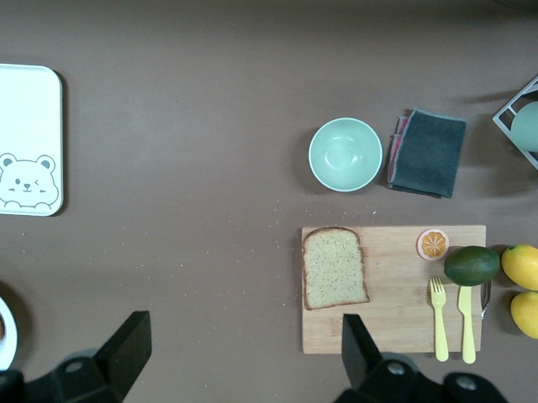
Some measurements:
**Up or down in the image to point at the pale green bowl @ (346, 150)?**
Up.

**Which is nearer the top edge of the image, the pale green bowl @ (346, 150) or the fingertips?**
The pale green bowl @ (346, 150).

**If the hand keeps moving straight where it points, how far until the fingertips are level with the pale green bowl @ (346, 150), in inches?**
Approx. 16.3 inches.

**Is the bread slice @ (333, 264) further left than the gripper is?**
No.

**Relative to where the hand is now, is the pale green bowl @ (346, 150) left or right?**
Right.

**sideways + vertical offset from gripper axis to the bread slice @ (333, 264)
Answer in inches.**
Right by 5.0 inches / down by 3.9 inches.

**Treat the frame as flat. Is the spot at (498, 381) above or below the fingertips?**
Below.

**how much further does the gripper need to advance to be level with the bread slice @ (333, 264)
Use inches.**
Approx. 16.1 inches.

